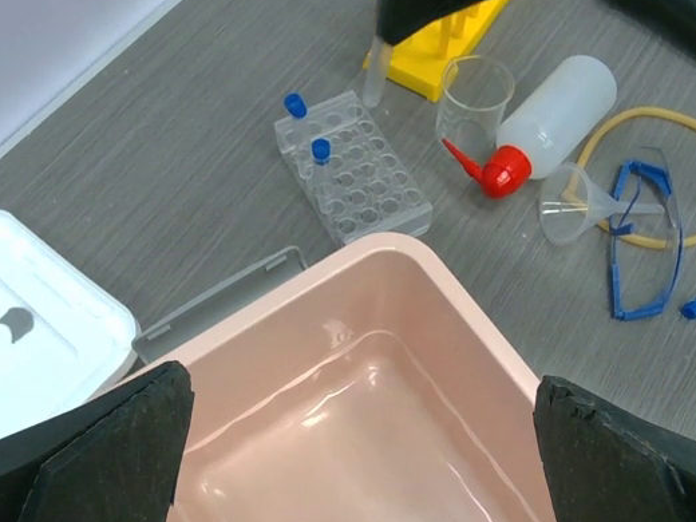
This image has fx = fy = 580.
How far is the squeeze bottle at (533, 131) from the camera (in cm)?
50.0
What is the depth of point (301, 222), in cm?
48.1
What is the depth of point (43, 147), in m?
0.505
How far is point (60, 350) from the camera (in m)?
0.399
